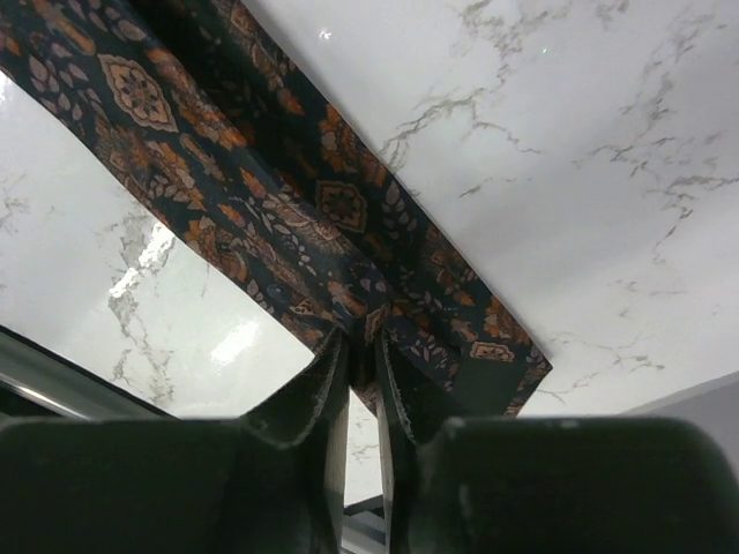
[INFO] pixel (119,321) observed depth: 186 millimetres
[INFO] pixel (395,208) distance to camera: 137 millimetres
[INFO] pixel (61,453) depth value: 33 millimetres
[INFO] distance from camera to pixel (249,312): 176 millimetres
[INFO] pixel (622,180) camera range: 129 millimetres
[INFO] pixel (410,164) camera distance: 131 millimetres
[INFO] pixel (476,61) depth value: 112 millimetres
